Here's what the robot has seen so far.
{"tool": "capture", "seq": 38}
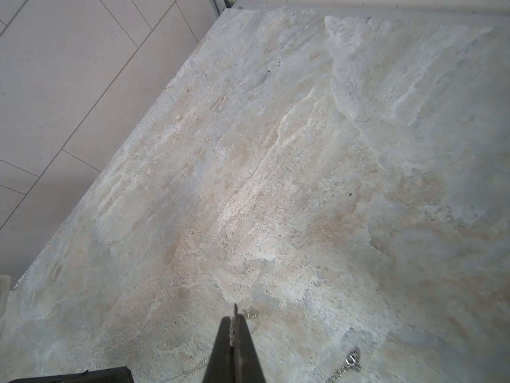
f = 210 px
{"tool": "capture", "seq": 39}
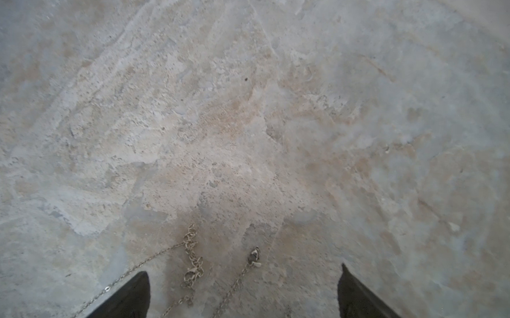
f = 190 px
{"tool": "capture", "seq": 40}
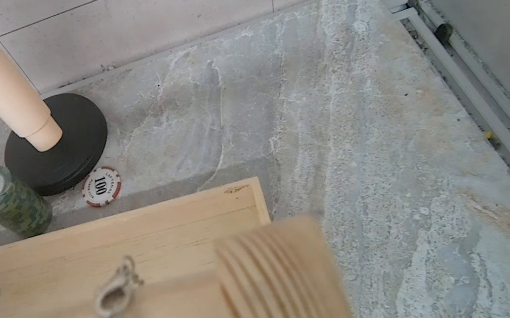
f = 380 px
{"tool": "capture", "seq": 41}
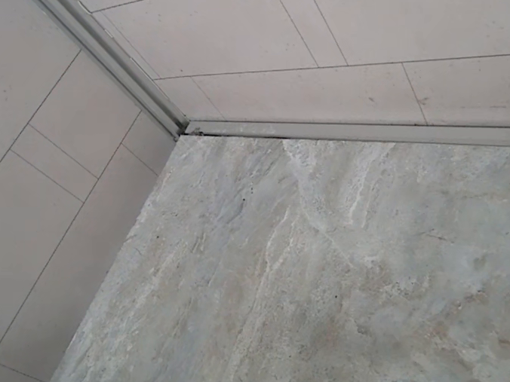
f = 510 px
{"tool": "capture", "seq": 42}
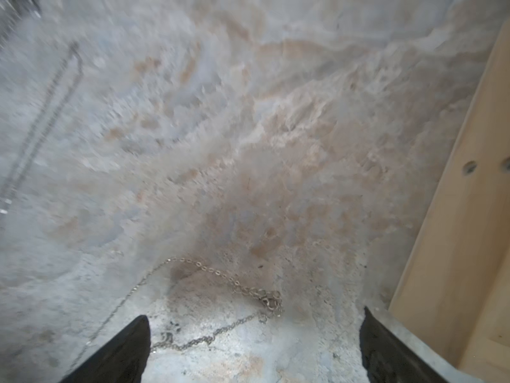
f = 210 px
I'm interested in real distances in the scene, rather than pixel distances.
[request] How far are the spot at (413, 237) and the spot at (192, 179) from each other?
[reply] 0.119 metres
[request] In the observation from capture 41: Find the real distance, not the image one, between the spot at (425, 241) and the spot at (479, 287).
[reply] 0.061 metres
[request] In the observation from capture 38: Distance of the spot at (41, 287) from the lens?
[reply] 0.297 metres
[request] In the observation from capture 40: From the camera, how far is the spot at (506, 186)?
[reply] 0.327 metres
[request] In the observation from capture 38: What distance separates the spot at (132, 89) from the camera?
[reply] 0.386 metres
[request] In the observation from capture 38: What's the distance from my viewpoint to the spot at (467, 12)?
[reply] 0.220 metres
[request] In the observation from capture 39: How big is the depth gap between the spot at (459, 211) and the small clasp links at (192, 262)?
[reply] 0.041 metres
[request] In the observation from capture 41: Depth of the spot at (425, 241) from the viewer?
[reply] 0.457 metres
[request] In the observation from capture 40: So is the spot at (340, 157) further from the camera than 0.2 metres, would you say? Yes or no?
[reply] yes
